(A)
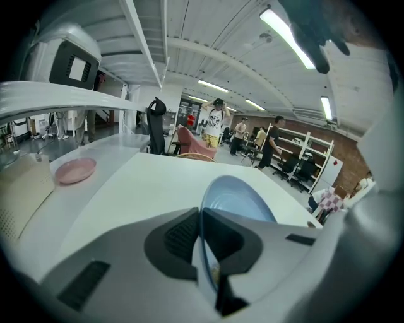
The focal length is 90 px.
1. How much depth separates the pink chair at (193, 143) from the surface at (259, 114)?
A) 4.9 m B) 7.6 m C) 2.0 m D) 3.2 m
D) 3.2 m
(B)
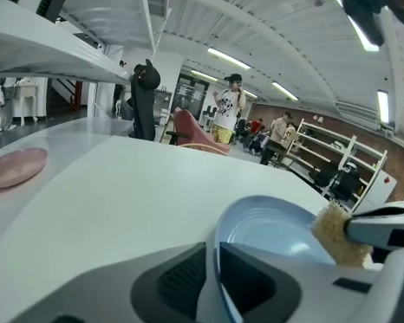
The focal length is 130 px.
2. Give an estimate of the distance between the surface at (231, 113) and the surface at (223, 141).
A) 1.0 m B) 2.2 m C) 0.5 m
C) 0.5 m
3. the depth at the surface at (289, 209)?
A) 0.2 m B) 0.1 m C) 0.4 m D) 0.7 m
A) 0.2 m
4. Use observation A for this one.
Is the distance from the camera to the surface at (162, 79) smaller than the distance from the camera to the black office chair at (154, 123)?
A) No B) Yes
A) No
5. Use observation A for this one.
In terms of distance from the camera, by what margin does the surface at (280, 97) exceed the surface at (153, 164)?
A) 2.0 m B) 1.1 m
A) 2.0 m
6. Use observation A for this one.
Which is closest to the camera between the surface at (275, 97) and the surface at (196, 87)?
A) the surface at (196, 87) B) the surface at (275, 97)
B) the surface at (275, 97)
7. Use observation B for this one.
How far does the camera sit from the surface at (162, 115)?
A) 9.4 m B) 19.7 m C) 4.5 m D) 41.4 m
C) 4.5 m
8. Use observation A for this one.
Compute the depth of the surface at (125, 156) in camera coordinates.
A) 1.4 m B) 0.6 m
B) 0.6 m
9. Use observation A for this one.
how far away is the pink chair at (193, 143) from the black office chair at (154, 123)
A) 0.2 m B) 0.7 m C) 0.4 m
B) 0.7 m
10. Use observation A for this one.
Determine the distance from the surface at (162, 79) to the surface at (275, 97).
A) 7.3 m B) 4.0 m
B) 4.0 m
